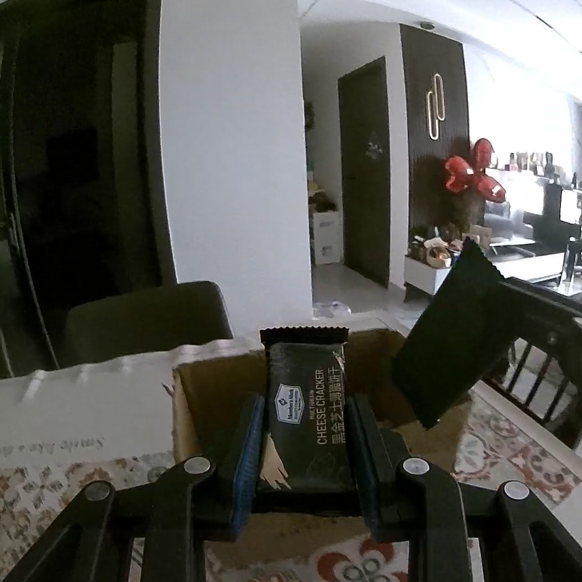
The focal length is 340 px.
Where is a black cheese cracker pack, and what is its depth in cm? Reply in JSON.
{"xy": [304, 443], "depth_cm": 11.0}
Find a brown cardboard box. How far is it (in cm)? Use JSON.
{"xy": [209, 389], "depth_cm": 32.3}
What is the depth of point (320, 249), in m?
3.617
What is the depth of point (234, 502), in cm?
7.3
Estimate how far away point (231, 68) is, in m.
1.064
